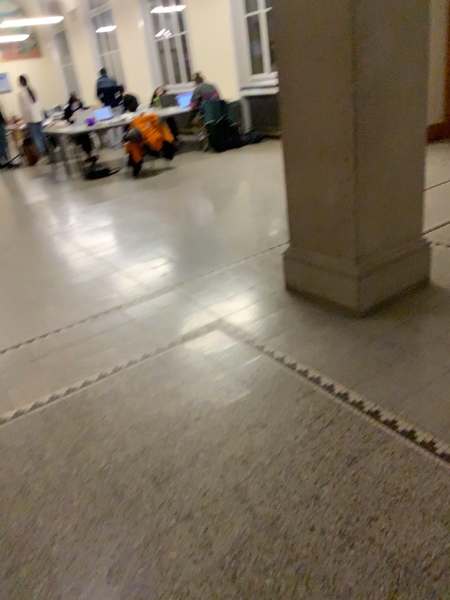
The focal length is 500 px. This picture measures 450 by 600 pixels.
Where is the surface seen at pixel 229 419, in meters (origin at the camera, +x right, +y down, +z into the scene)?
(0.02, 0.52, 2.06)

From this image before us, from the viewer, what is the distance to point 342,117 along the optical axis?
2.39 m

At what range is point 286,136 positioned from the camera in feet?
9.10

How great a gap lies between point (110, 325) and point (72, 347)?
0.27 m

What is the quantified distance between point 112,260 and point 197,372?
1.93 m

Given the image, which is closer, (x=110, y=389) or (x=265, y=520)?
(x=265, y=520)

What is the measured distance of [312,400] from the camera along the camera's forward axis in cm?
210

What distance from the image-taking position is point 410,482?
163 centimetres

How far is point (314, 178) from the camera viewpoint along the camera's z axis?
8.90ft

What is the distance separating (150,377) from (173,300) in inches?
33.2

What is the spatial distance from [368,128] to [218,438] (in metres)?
1.59

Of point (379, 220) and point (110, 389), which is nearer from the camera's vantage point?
point (110, 389)

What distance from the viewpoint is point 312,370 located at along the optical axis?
7.54 ft

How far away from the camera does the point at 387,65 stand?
2312 mm

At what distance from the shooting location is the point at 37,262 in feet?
14.1

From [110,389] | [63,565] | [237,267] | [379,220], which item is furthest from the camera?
[237,267]

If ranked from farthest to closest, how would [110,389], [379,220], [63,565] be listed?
[379,220]
[110,389]
[63,565]

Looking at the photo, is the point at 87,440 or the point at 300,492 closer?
the point at 300,492

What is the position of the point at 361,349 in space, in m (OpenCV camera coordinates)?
(0.66, 0.27, 2.40)

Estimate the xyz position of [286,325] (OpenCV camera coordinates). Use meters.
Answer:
(0.34, 0.18, 2.70)

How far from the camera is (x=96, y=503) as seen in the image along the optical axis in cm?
174

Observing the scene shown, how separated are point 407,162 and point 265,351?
49.4 inches

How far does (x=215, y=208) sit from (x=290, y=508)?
3.70m
